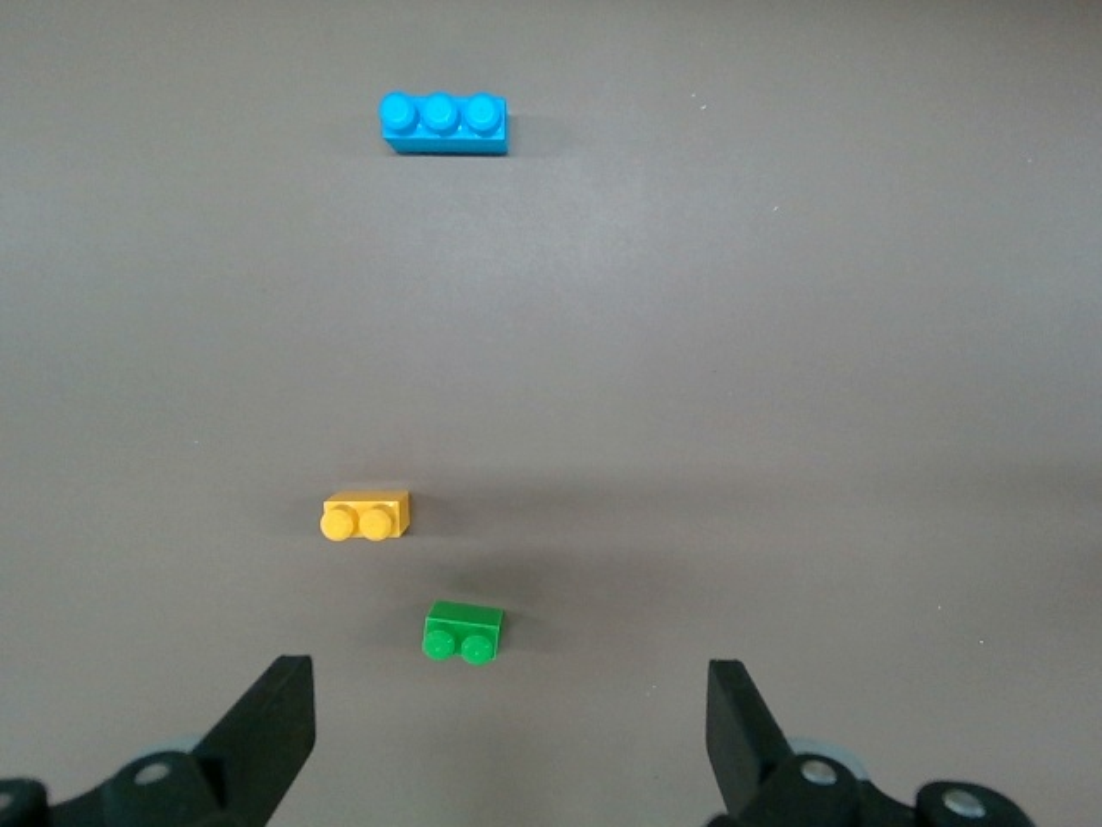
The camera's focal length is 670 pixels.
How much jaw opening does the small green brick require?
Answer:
61 mm
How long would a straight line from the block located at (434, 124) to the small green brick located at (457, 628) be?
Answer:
396 mm
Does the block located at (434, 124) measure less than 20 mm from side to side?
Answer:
no
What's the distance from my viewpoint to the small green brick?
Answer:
554 mm
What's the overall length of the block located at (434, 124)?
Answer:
94 mm
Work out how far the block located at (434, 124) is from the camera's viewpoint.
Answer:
492 mm
